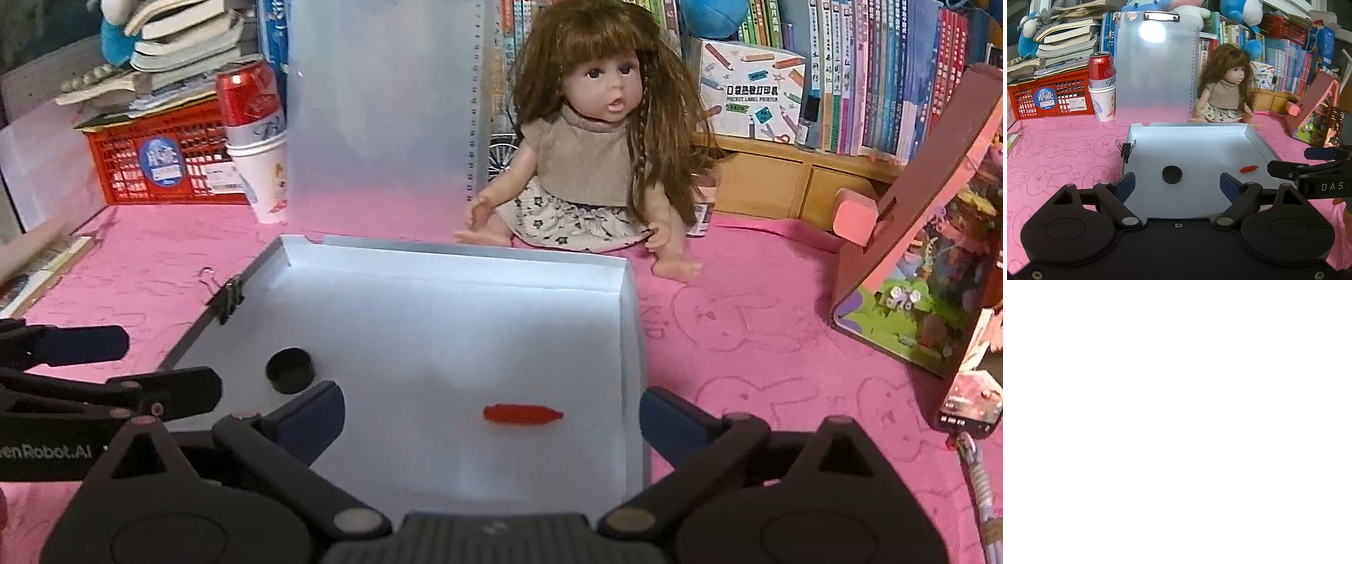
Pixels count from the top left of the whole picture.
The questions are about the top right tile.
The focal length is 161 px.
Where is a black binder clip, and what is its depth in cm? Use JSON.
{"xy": [1126, 148], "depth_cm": 27.2}
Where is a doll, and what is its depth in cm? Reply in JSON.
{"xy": [1227, 86], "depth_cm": 42.5}
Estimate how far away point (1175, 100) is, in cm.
43.1
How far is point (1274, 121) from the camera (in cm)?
52.2
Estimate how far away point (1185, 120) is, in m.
0.442
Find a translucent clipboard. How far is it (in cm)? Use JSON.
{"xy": [1156, 71], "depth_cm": 40.4}
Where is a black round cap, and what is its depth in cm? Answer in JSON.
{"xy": [1172, 174], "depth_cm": 26.5}
